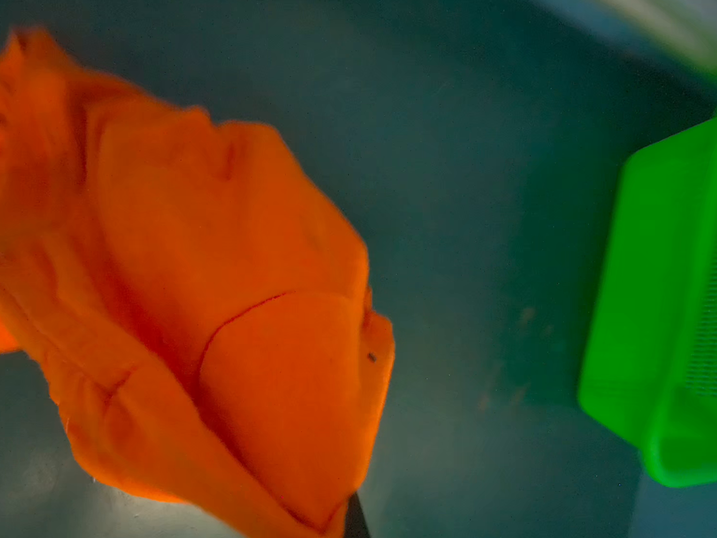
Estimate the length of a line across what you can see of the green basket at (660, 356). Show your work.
Actual size ≈ 32.6 cm
Edge pixels: (686, 130), (686, 485)
Apparent size = 485 - 130 = 355 px
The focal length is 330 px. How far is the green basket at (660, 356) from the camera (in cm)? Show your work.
Distance = focal length × actual size / apparent size = 330 × 32.6 / 355 = 30.3 cm
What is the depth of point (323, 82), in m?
0.258
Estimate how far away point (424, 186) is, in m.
0.298
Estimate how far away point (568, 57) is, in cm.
33.1
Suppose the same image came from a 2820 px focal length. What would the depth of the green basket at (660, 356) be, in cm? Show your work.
Distance = focal length × actual size / apparent size = 2820 × 32.6 / 355 = 259.0 cm
